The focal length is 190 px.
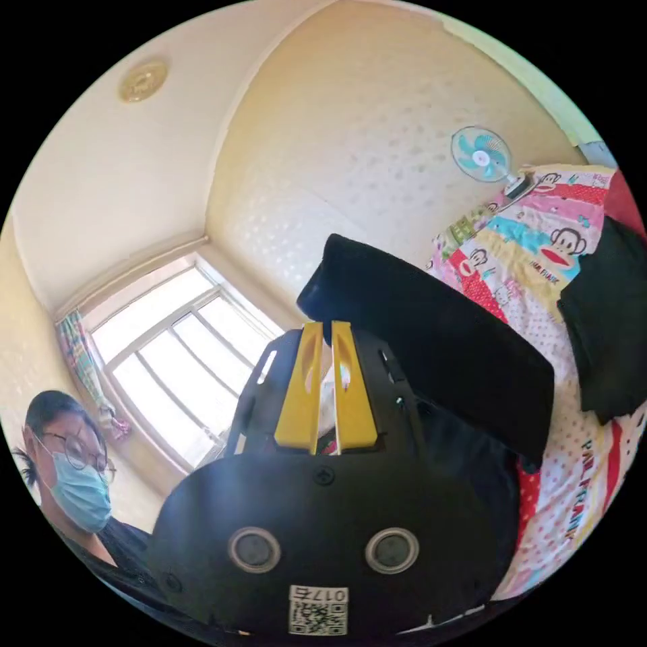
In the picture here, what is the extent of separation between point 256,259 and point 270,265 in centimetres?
24.3

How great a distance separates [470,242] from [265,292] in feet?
7.96

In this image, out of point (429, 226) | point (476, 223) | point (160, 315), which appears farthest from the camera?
point (160, 315)

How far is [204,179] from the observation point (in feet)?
5.39

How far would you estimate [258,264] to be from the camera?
7.744 ft

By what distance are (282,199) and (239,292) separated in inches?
51.82

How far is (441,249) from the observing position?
117.0cm

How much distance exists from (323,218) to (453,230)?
1161 millimetres

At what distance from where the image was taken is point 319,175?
137.3 cm

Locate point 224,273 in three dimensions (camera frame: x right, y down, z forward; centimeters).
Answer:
(-139.8, -80.2, 237.8)

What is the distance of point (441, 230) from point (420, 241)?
0.20 metres

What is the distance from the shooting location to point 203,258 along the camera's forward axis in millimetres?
2308

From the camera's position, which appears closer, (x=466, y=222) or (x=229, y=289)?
(x=466, y=222)

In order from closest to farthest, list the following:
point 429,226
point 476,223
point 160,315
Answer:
point 476,223 < point 429,226 < point 160,315

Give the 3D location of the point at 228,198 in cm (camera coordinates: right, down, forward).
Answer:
(-120.1, -167.3, 187.6)

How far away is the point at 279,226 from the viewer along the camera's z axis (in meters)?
1.88

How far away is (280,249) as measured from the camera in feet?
6.77

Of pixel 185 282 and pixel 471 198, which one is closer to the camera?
pixel 471 198

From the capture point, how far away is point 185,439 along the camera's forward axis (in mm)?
1422

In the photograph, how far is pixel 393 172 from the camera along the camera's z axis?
1.11 m

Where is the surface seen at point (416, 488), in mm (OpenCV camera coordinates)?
(27, 46, 39)

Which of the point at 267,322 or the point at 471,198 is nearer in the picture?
the point at 471,198

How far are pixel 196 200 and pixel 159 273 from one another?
1.13 m
